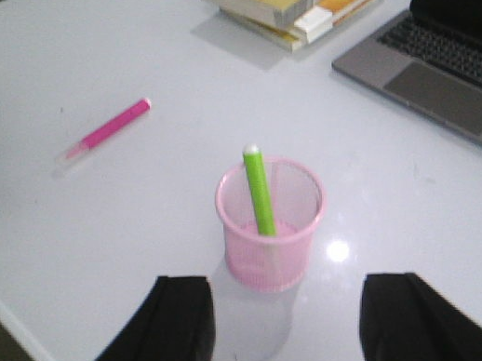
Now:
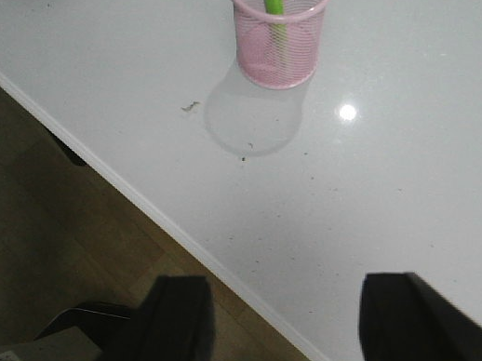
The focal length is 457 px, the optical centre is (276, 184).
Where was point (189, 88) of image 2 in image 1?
hidden
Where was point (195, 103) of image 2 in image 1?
hidden
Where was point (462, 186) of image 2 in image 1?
out of view
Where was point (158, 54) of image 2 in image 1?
[145, 250]
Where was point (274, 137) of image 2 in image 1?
[260, 347]
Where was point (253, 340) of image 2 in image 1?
out of view
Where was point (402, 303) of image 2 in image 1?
on the gripper
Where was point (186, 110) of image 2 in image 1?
hidden
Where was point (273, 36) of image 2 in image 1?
[262, 250]
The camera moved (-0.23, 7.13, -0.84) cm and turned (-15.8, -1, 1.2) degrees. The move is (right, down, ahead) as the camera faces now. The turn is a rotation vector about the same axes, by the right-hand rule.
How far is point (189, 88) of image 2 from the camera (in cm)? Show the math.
Match in image 1: hidden, so can't triangulate
Depth by eye ≈ 44.4 cm
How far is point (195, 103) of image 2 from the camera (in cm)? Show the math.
Match in image 1: hidden, so can't triangulate
Depth by eye ≈ 43.8 cm
